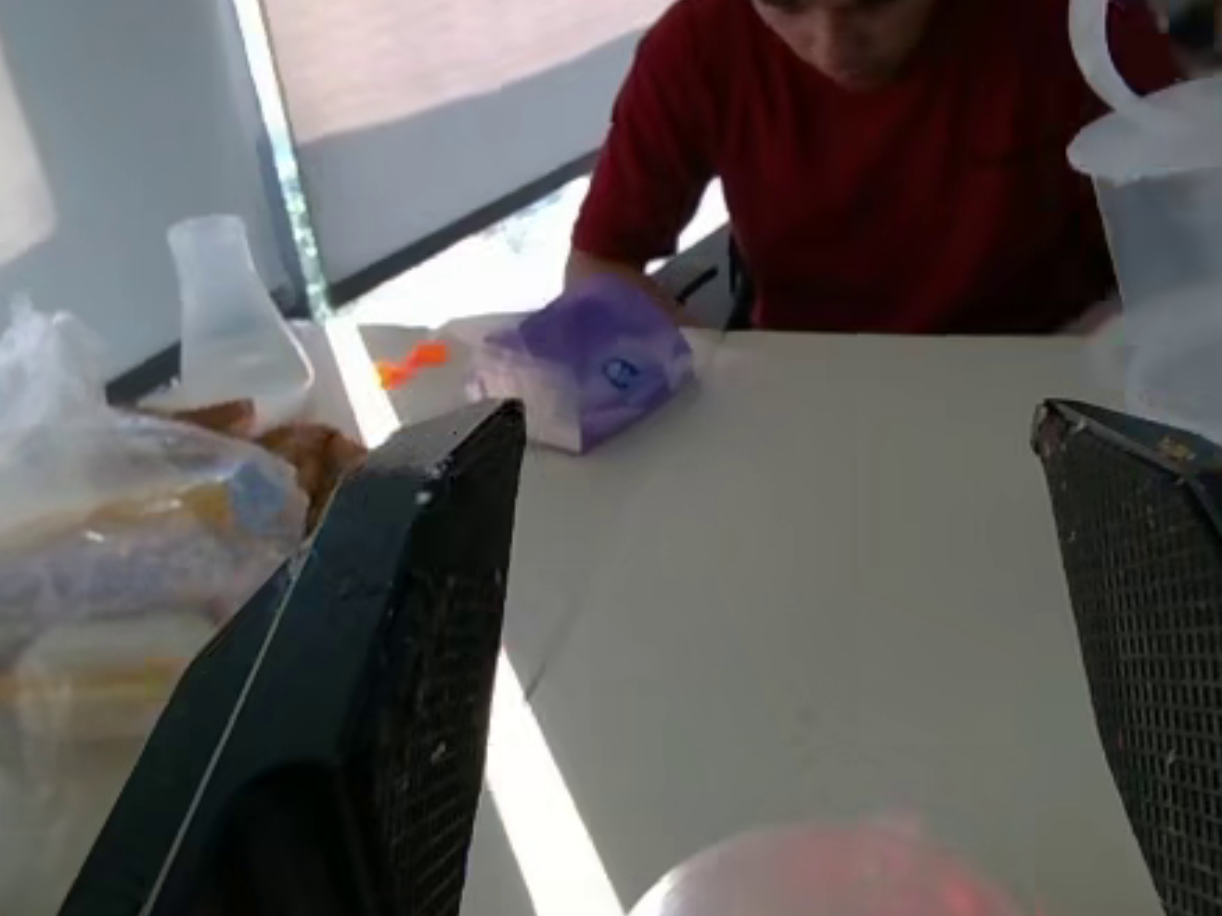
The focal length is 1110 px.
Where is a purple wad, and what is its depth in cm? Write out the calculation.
Pixel: (597, 360)
Edges: (544, 306), (617, 431)
Span in pixels = sqrt((617 - 544)^2 + (431 - 306)^2) = 145 px
Actual span ≈ 9.1 cm
Depth = focal length * actual span / span in pixels = 1110 * 9.1 / 145 = 69.7 cm
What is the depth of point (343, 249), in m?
1.238
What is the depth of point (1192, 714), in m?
0.075
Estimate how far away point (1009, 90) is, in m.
0.924
